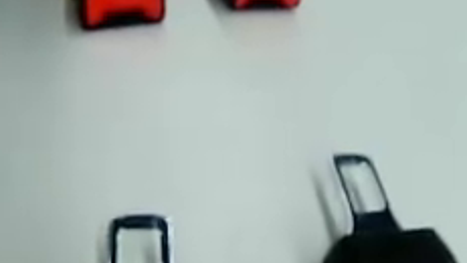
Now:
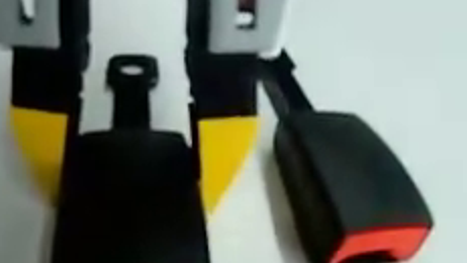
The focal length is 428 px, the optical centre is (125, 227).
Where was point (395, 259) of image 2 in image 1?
[285, 6]
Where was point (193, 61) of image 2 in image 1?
out of view
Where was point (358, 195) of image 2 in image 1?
out of view
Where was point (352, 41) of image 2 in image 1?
out of view
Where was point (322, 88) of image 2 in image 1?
out of view
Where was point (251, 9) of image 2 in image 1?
out of view
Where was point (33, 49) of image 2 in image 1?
out of view
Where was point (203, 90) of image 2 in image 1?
out of view
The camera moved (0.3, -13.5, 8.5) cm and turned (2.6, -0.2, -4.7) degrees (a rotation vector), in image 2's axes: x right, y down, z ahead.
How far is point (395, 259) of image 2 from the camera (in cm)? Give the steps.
Same point in image 1: (285, 6)
Lens distortion: too large to triangulate
Depth by eye ≈ 15.3 cm
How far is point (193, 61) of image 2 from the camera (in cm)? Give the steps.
Same point in image 1: out of view, so can't triangulate
Depth by eye ≈ 12.7 cm
